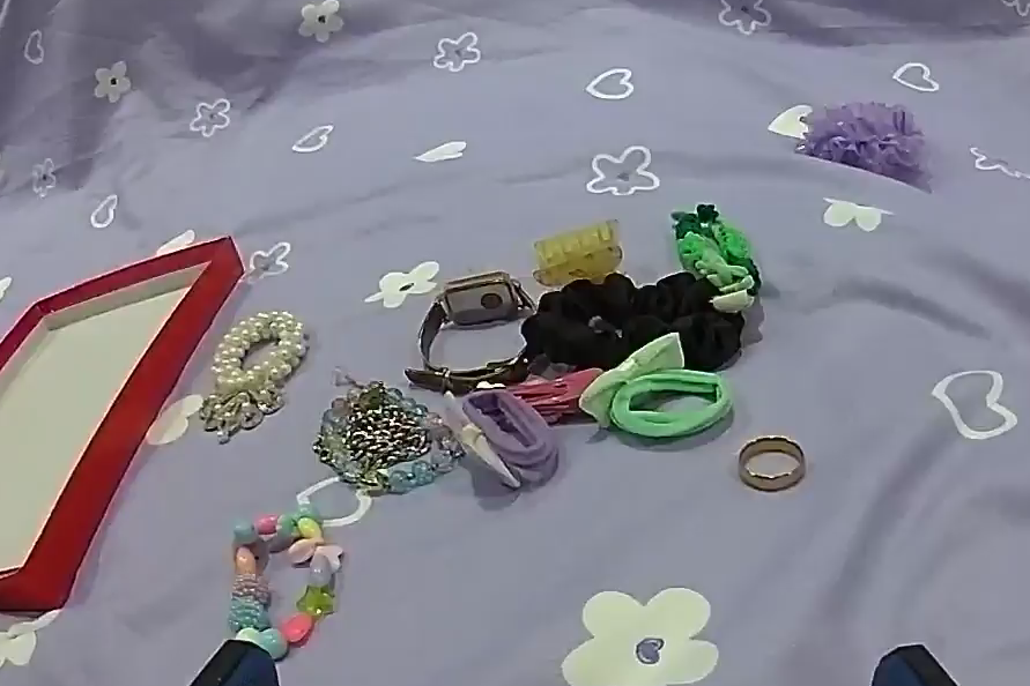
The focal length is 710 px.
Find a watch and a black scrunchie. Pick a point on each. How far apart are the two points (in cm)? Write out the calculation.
Watch: pixel (487, 298), depth ≈ 32.6 cm
Black scrunchie: pixel (584, 325), depth ≈ 30.1 cm
Gap across the image ≈ 4.8 cm
Depth gap = 32.6 − 30.1 = 2.5 cm
Straight-line distance = √(gap across the image² + depth gap²) = √(4.8² + 2.5²) = 5.4 cm
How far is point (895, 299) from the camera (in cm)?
28.4
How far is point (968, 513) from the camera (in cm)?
20.0
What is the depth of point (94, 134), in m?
0.559
